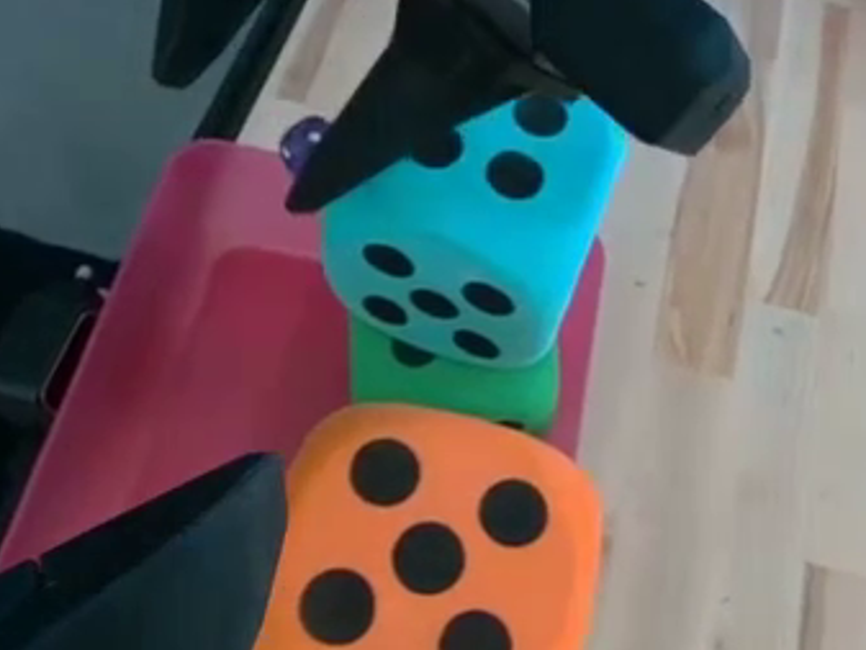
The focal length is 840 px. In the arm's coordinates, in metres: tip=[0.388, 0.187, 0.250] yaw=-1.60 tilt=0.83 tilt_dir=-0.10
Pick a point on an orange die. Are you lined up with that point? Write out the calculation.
Orange die: pixel (433, 574)
Going straight down, the gripper lands at: (538, 621)
Error right in the image ≈ -0.024 m
Error up in the image ≈ 0.009 m
Image right, in the arm's axes = (cos(yaw), sin(yaw)) = (cos(-1.60), sin(-1.60)) = (-0.029, -1.000)
Image up, in the arm's axes = (-sin(yaw), cos(yaw)) = (1.000, -0.029)
Move = error right × image right + error up × image up = -0.024 × (-0.029, -1.000) + 0.009 × (1.000, -0.029) = (0.010, 0.024) m
New position = tip + move = (0.388, 0.187) + (0.010, 0.024) = (0.398, 0.211) m
Length of the move = √(0.010² + 0.024²) = 0.026 m
Lined up (within 0.02 m)? 0.026 ≥ 0.02, so no
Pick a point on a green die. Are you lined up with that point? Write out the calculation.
Green die: pixel (458, 384)
Going straight down, the gripper lands at: (538, 621)
Error right in the image ≈ -0.022 m
Error up in the image ≈ 0.094 m
Image right, in the arm's axes = (cos(yaw), sin(yaw)) = (cos(-1.60), sin(-1.60)) = (-0.029, -1.000)
Image up, in the arm's axes = (-sin(yaw), cos(yaw)) = (1.000, -0.029)
Move = error right × image right + error up × image up = -0.022 × (-0.029, -1.000) + 0.094 × (1.000, -0.029) = (0.095, 0.019) m
New position = tip + move = (0.388, 0.187) + (0.095, 0.019) = (0.483, 0.206) m
Length of the move = √(0.095² + 0.019²) = 0.097 m
Lined up (within 0.02 m)? 0.097 ≥ 0.02, so no
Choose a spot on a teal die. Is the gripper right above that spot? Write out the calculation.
Teal die: pixel (468, 214)
Going straight down, the gripper lands at: (538, 621)
Error right in the image ≈ -0.020 m
Error up in the image ≈ 0.109 m
Image right, in the arm's axes = (cos(yaw), sin(yaw)) = (cos(-1.60), sin(-1.60)) = (-0.029, -1.000)
Image up, in the arm's axes = (-sin(yaw), cos(yaw)) = (1.000, -0.029)
Move = error right × image right + error up × image up = -0.020 × (-0.029, -1.000) + 0.109 × (1.000, -0.029) = (0.110, 0.017) m
New position = tip + move = (0.388, 0.187) + (0.110, 0.017) = (0.498, 0.204) m
Length of the move = √(0.110² + 0.017²) = 0.111 m
Lined up (within 0.02 m)? 0.111 ≥ 0.02, so no
